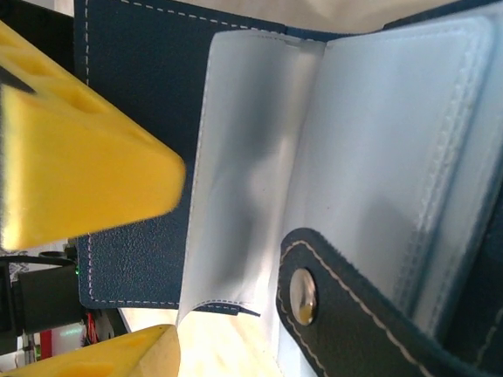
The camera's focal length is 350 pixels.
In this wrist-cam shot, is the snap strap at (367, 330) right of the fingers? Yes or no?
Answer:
yes
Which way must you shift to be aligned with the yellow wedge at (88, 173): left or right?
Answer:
left
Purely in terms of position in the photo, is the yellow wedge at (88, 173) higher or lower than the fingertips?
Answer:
higher
